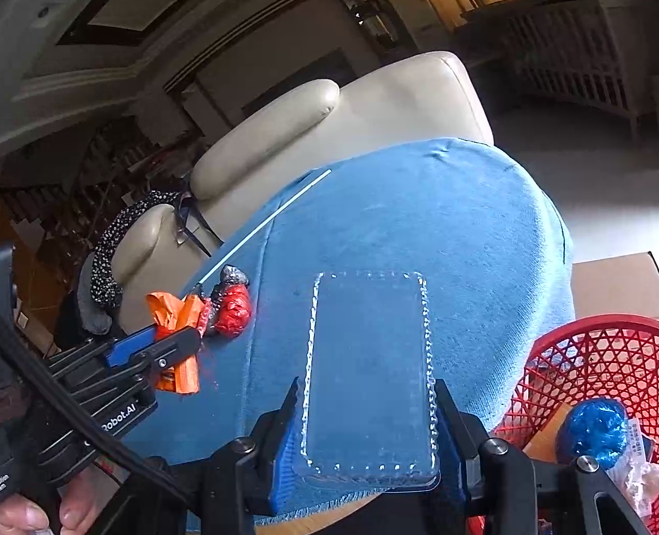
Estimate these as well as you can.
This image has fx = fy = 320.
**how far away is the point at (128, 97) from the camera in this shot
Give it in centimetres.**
389.3 centimetres.

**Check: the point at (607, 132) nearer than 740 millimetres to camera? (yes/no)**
No.

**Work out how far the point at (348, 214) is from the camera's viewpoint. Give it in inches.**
21.7 inches.

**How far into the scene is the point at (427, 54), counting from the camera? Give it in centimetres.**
76.0 centimetres.

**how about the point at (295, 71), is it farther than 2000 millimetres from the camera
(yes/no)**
Yes.

